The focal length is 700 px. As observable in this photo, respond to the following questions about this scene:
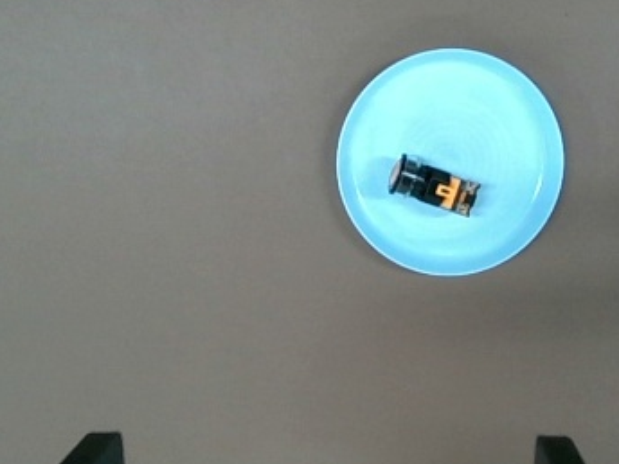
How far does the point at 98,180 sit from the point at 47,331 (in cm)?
14.1

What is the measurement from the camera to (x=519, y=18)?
0.558 m

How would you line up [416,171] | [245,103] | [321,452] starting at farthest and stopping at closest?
[321,452], [245,103], [416,171]

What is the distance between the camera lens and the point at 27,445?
0.647 meters

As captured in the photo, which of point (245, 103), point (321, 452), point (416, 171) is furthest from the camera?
point (321, 452)

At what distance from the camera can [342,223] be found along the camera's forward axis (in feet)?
1.953

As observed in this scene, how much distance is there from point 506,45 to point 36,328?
0.469 m

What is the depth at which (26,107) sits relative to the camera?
0.601 meters

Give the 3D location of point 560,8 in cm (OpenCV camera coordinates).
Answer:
(20.7, -18.5, 55.4)

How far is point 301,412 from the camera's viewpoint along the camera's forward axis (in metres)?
0.623

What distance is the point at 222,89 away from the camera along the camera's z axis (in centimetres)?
58.6

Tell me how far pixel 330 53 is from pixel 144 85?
157mm

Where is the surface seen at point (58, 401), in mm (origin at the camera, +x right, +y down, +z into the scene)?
(-219, 149, 638)

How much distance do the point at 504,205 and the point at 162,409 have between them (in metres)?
0.347

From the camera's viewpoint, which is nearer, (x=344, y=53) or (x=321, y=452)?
(x=344, y=53)

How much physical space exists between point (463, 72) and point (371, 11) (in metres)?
0.091

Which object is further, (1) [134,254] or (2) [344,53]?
(1) [134,254]

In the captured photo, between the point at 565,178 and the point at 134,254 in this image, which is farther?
the point at 134,254

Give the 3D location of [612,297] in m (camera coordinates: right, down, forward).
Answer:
(0.263, 0.057, 0.586)

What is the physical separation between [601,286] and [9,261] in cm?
51.1

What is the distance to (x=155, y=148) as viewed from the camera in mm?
598

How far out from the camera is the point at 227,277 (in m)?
0.610

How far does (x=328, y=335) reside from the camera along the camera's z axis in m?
0.611
